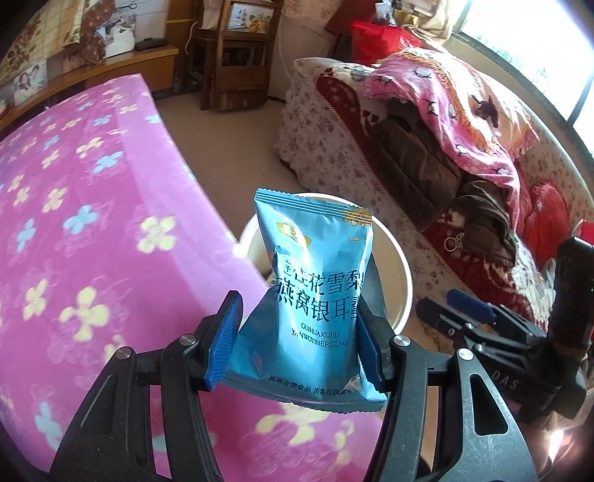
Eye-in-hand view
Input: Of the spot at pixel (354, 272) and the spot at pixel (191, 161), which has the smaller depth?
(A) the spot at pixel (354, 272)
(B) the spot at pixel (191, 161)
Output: A
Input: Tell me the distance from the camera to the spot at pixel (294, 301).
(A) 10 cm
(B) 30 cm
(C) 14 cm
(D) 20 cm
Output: A
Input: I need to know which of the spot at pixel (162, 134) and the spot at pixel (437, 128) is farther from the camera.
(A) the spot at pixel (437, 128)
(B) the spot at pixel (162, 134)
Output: A
